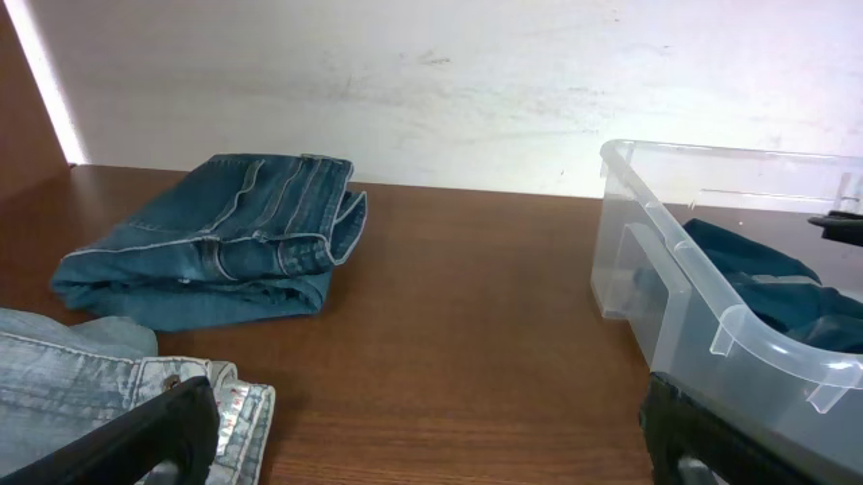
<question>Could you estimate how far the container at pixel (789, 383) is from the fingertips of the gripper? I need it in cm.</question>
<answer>about 16.4 centimetres</answer>
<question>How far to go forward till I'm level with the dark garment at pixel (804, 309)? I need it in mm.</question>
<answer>about 184 millimetres</answer>
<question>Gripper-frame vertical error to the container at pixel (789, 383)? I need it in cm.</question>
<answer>down by 5.4 centimetres</answer>
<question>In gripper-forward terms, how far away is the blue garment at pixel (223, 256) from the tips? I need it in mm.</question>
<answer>about 235 millimetres</answer>
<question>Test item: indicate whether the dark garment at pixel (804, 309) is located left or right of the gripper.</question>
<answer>right</answer>
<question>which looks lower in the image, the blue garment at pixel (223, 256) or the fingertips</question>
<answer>the fingertips</answer>
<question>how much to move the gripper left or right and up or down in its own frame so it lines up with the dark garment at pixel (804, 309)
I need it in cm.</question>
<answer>right by 26.3 centimetres, down by 10.5 centimetres</answer>
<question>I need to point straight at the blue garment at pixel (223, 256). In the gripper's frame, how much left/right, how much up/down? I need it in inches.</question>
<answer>left by 6.6 inches, down by 3.5 inches</answer>
